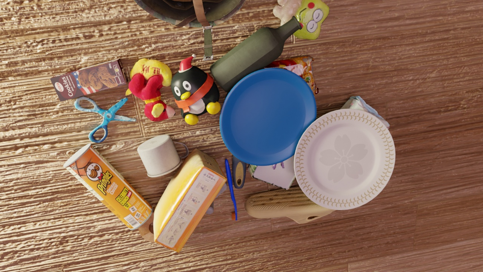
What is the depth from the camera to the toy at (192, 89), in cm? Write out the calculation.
Opposite edges: (185, 58), (214, 114)
Real span across the line of sight ≈ 13.5 cm
Apparent span = √((214 - 185)² + (114 - 58)²) = 63 px
Focal length ≈ 350 px
Distance from the camera = focal length × real span / apparent span = 350 × 13.5 / 63 = 75.0 cm
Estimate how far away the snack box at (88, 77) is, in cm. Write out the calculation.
Opposite edges: (55, 90), (122, 71)
Real span across the line of sight ≈ 14.9 cm
Apparent span = √((122 - 55)² + (90 - 71)²) = 70 px
Distance from the camera = focal length × real span / apparent span = 350 × 14.9 / 70 = 74.5 cm
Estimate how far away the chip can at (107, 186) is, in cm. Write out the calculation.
Opposite edges: (74, 153), (144, 223)
Real span across the line of sight ≈ 23.0 cm
Apparent span = √((144 - 74)² + (223 - 153)²) = 99 px
Distance from the camera = focal length × real span / apparent span = 350 × 23.0 / 99 = 81.3 cm
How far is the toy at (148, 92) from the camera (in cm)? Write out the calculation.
Opposite edges: (151, 59), (151, 120)
Real span across the line of sight ≈ 13.3 cm
Apparent span = 120 - 59 = 61 px
Distance from the camera = focal length × real span / apparent span = 350 × 13.3 / 61 = 76.3 cm
